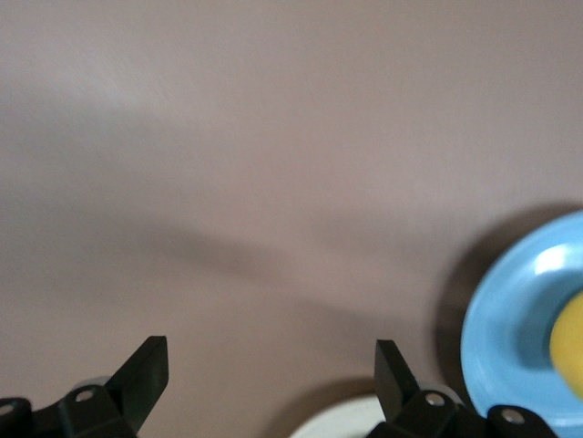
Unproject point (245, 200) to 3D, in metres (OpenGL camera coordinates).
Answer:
(-0.036, 0.017, -0.261)

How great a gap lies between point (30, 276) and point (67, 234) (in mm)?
46

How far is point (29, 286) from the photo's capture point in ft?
0.89

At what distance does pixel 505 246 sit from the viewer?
10.39 inches

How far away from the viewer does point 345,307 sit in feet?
0.90

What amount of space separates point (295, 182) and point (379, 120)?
0.243 feet

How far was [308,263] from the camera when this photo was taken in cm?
26.8

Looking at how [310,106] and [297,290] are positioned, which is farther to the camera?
[297,290]

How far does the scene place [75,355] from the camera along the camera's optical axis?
0.921 ft

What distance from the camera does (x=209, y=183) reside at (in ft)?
0.85

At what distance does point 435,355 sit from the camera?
27.8cm

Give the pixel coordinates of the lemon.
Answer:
[570,352]

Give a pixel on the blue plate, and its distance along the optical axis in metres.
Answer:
(510,338), 0.255 metres

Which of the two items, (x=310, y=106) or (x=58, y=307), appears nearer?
(x=310, y=106)

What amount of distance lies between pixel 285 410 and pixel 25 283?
0.23 m

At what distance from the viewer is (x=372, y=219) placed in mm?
263

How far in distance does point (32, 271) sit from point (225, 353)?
0.16m

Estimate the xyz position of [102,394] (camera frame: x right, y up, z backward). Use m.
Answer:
(-0.058, -0.052, -0.106)
